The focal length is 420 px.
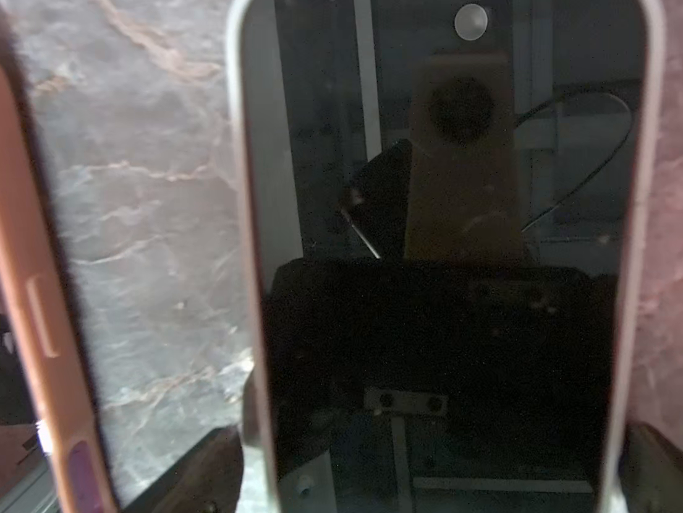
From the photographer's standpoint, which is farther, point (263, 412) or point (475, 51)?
point (263, 412)

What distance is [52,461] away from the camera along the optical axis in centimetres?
11.3

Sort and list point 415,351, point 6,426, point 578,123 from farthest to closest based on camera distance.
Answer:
point 6,426
point 415,351
point 578,123

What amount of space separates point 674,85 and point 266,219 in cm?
8.4

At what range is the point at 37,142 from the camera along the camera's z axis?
10.4 centimetres

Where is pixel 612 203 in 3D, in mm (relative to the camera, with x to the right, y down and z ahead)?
(52, -9, 71)

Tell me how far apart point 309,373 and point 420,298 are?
0.029m

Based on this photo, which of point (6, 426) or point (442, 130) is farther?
point (6, 426)

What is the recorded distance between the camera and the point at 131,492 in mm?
127

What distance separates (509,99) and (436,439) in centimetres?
6.9

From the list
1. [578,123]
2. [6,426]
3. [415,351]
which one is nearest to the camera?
[578,123]

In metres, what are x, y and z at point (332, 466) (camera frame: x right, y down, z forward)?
(-0.001, 0.044, 0.100)

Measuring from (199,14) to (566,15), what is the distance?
7.1 centimetres

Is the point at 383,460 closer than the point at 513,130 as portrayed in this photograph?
No

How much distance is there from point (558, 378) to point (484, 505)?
33 millimetres

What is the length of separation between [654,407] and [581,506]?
0.026m

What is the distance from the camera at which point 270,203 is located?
3.51 inches

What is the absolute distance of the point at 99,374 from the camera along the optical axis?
0.118 meters

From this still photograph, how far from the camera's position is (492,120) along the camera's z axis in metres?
0.073

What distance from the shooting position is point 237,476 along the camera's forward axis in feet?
0.350

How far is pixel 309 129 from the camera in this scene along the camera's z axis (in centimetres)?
8.3

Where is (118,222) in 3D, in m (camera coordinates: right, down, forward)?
(-0.048, -0.008, 0.105)

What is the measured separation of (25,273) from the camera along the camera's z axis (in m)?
0.104
